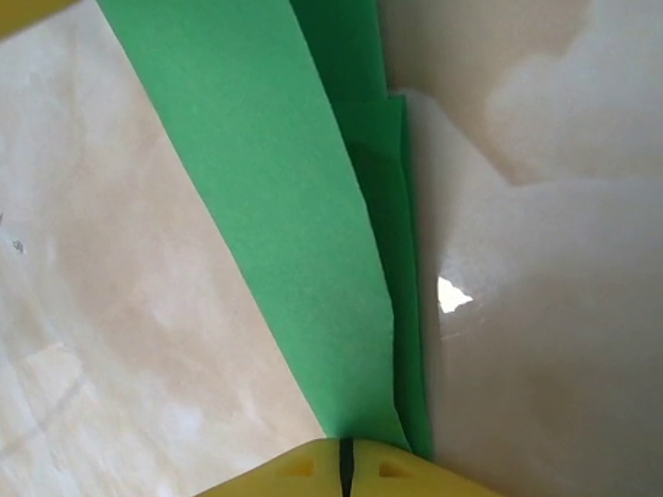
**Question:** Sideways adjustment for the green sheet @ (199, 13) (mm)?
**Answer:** It comes to 20 millimetres to the left.

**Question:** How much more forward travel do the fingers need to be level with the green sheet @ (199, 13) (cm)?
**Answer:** 1.4 centimetres in the pointing direction.

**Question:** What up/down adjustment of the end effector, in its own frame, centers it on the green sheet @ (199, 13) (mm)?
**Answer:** It's 68 millimetres up in the gripper's frame.

